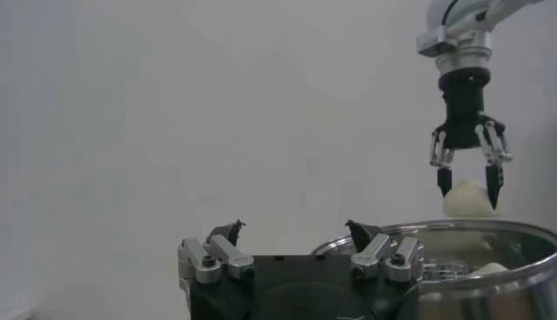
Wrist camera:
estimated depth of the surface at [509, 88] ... 29.9 in
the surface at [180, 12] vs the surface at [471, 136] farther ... the surface at [180, 12]
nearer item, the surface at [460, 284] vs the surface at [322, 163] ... the surface at [460, 284]
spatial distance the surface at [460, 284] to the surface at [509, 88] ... 29.6 in
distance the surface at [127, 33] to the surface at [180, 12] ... 5.3 in
